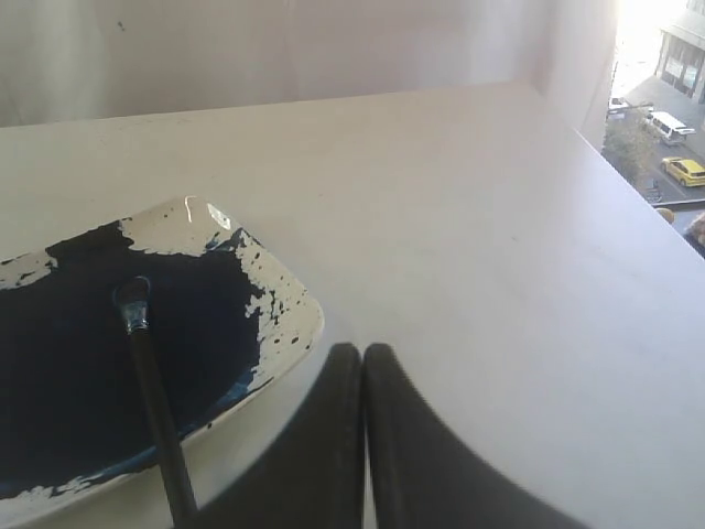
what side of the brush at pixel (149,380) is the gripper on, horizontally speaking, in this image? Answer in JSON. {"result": "right"}
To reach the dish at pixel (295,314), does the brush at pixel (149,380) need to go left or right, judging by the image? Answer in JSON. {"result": "right"}
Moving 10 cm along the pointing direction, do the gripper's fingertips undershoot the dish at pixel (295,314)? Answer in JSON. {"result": true}
